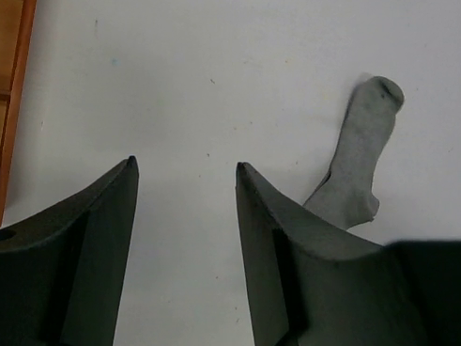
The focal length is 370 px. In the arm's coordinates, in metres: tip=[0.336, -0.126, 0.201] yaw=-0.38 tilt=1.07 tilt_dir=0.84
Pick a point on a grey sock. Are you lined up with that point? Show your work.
Grey sock: at (345, 201)
Spot straight below the gripper: (77, 160)
Gap right in the picture ≈ 0.340 m
Gap up in the picture ≈ -0.053 m
Picture right, in the arm's axes = (cos(yaw), sin(yaw)) = (cos(-0.38), sin(-0.38)) = (0.929, -0.371)
Picture up, in the arm's axes = (-sin(yaw), cos(yaw)) = (0.371, 0.929)
Move = gap right * picture right + gap up * picture up = 0.340 * (0.929, -0.371) + (-0.053) * (0.371, 0.929) = (0.296, -0.175) m
Target = tip + move = (0.336, -0.126) + (0.296, -0.175) = (0.632, -0.301) m
Length of the move = sqrt(0.296^2 + (-0.175)^2) = 0.344 m
Lined up (within 0.02 m)? 0.344 >= 0.02, so no
